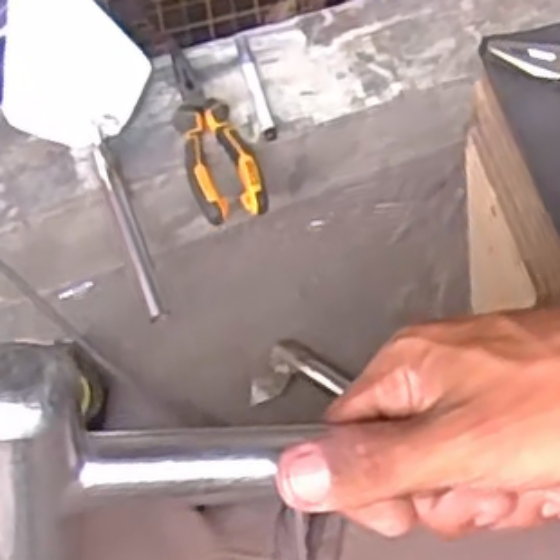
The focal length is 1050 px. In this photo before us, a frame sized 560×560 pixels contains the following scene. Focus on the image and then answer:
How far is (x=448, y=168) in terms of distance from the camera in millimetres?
998

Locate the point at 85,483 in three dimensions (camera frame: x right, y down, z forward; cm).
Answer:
(-6.3, 6.5, 35.5)

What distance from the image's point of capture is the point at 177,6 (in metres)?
1.02

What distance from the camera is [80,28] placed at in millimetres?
878

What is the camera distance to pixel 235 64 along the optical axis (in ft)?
3.13

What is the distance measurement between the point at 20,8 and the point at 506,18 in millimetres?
460

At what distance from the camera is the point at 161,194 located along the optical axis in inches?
35.11

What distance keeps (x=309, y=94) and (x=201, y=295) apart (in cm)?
20.2

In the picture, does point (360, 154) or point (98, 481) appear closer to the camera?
point (98, 481)

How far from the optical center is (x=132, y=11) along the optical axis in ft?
3.33

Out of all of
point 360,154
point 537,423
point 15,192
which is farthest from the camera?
point 360,154

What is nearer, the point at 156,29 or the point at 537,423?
the point at 537,423

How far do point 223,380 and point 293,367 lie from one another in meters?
0.06

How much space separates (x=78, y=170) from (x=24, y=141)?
0.183ft

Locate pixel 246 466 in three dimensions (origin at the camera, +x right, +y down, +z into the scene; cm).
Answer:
(-1.1, 6.2, 36.5)

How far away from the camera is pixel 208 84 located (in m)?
0.93

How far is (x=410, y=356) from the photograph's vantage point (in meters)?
0.37

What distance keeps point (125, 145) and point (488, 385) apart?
0.59m

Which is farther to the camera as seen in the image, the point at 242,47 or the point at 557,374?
the point at 242,47

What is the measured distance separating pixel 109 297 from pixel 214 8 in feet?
1.06

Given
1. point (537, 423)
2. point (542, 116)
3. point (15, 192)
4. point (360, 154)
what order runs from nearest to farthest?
point (537, 423) → point (542, 116) → point (15, 192) → point (360, 154)

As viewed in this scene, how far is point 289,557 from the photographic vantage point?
429mm

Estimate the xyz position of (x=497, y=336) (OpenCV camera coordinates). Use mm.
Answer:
(75, 19, 364)
